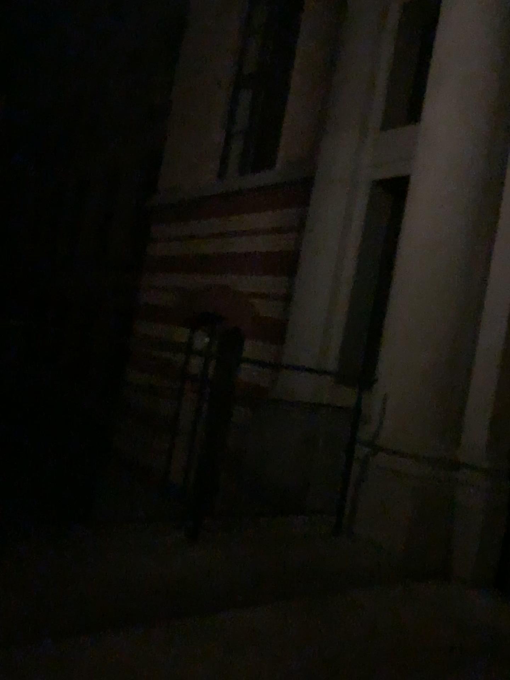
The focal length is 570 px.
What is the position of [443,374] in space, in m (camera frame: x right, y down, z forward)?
(1.24, 0.27, 3.73)

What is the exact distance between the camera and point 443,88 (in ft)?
12.8

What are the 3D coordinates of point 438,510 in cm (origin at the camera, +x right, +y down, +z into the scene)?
(116, 112, 361)

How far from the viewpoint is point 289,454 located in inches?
136

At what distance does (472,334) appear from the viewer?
3861 millimetres

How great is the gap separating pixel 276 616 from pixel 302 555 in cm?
55

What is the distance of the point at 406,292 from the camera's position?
3.90 metres

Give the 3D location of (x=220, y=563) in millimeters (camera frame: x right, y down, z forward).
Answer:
(-166, 1139, 2832)

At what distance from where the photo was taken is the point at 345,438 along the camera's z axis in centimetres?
373

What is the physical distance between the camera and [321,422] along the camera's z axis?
357cm

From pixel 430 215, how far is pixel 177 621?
287 cm

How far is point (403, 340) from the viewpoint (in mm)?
3873

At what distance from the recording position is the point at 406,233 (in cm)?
394

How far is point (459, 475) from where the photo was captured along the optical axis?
3617mm

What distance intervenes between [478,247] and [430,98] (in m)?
1.09

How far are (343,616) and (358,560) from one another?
1.84ft
